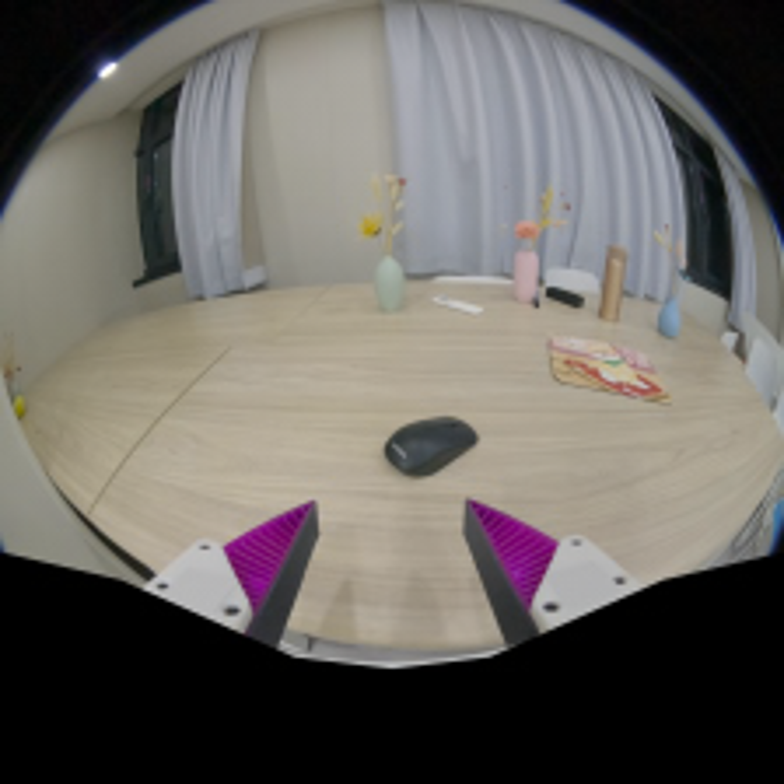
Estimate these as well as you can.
Would pushing the mouse away from the tan cylinder located at x=617, y=257 send it rightward in this image? no
If a depth cutoff kept only the closer of the pink vase and the mouse, would the pink vase be kept? no
Suppose a cable pulls the tan cylinder located at x=617, y=257 and the mouse toward the lens at the same speed. Does the tan cylinder located at x=617, y=257 arrive first? no
Listing them right to left as the camera sees them, which should I name first, the tan cylinder located at x=617, y=257 or the mouse? the tan cylinder
If each half of the frame held a separate inventory, which half's inventory, left or right, would be missing the pink vase? left
